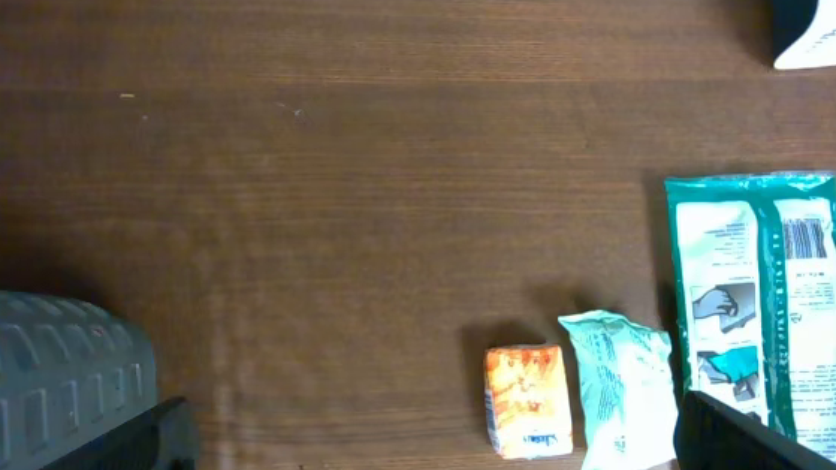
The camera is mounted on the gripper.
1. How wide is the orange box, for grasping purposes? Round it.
6 cm.
